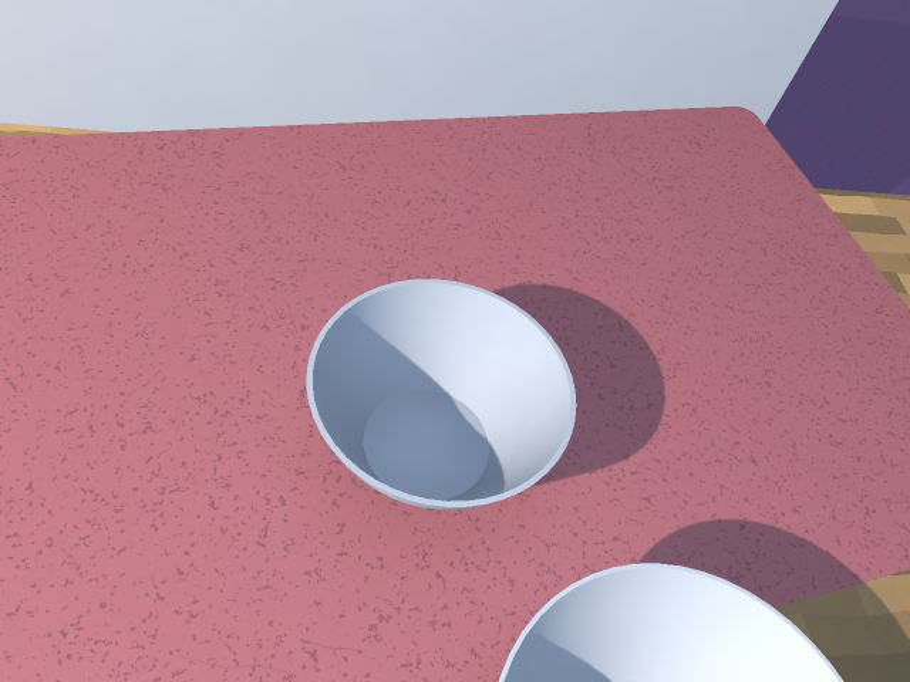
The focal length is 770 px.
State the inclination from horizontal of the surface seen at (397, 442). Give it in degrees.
0 deg

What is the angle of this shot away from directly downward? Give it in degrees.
39 deg

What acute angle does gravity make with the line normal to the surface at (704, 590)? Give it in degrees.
64 deg

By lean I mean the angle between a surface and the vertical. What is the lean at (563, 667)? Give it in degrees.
31 deg

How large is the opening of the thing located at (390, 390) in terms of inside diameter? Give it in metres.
0.114m

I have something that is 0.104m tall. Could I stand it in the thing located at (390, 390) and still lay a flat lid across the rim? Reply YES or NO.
NO

